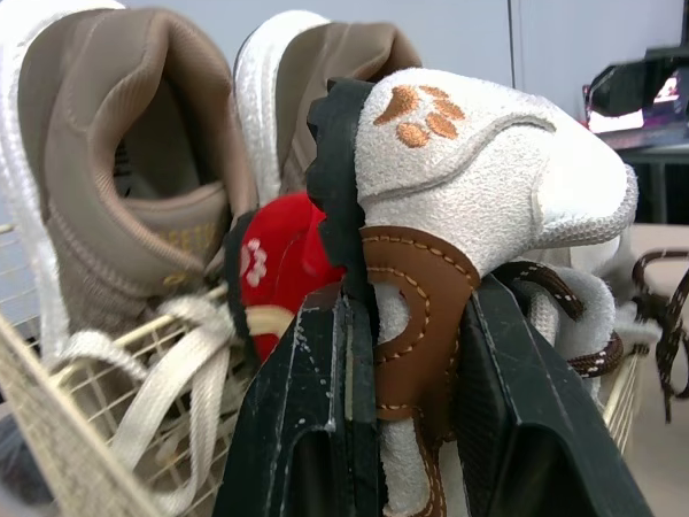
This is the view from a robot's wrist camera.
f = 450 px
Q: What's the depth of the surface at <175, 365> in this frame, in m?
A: That's 0.150 meters.
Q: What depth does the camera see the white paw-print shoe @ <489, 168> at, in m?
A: About 0.076 meters.
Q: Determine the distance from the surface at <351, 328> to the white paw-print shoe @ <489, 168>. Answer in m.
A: About 0.036 meters.
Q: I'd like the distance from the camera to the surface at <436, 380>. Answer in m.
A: The surface at <436, 380> sits about 0.075 meters away.
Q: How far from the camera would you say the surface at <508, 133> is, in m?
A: Estimated at 0.079 meters.
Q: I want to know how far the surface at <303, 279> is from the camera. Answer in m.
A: Maybe 0.140 meters.
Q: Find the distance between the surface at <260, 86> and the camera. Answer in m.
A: I'd say 0.241 meters.
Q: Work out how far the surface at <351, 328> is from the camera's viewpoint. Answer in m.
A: Depth: 0.073 meters.
